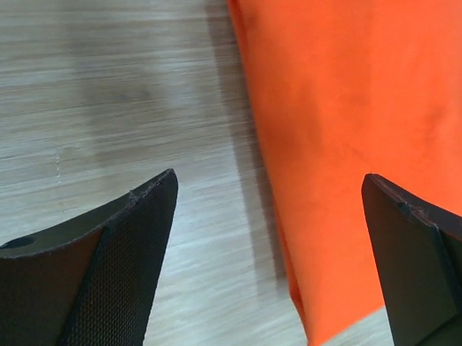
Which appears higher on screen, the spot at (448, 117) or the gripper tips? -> the spot at (448, 117)
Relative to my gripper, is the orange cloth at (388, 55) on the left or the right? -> right
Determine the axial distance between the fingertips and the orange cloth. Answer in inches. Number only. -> 2.7
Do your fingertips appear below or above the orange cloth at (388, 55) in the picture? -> below
